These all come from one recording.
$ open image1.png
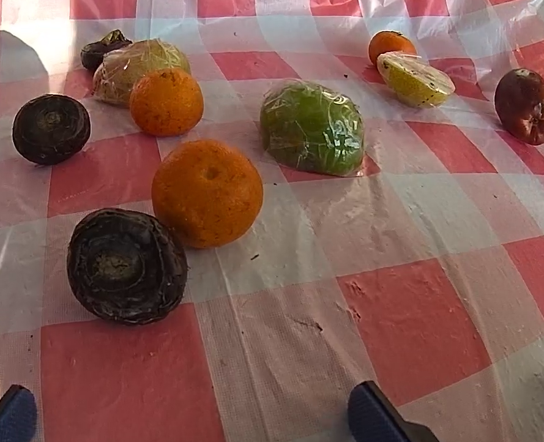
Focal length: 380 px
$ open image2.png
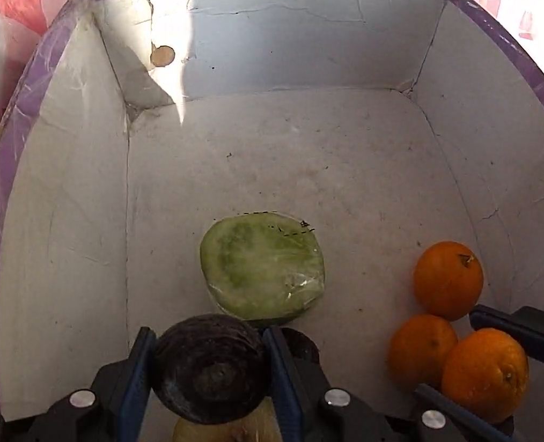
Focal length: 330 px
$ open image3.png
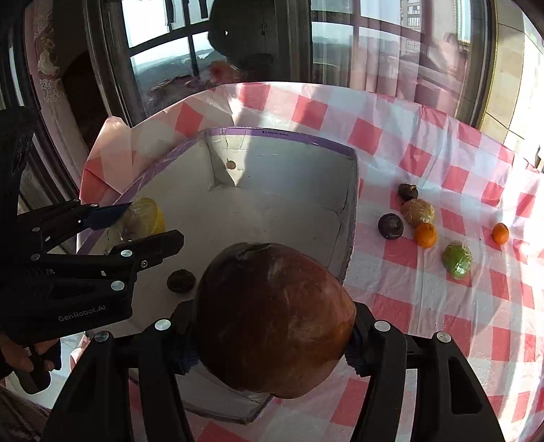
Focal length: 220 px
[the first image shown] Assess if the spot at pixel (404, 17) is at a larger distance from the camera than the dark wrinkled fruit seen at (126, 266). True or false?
true
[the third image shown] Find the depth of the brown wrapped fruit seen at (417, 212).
I'd estimate 30.5 cm.
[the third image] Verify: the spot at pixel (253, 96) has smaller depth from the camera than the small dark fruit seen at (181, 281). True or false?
false
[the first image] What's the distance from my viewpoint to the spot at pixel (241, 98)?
The spot at pixel (241, 98) sits about 23.6 cm away.
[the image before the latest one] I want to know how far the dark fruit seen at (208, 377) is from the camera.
It's roughly 9.3 cm from the lens.
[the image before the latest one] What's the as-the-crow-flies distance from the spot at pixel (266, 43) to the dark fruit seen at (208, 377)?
approx 21.5 cm
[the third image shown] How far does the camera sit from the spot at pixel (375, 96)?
Roughly 31.0 cm from the viewpoint.
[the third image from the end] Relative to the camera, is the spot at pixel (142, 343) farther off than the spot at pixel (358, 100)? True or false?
false
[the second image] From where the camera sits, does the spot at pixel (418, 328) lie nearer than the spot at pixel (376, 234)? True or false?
true
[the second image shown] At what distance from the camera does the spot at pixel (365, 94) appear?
About 25.8 cm.
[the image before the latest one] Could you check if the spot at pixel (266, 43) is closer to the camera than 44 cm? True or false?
true
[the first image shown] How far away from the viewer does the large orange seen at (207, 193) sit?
That's 12.7 cm.
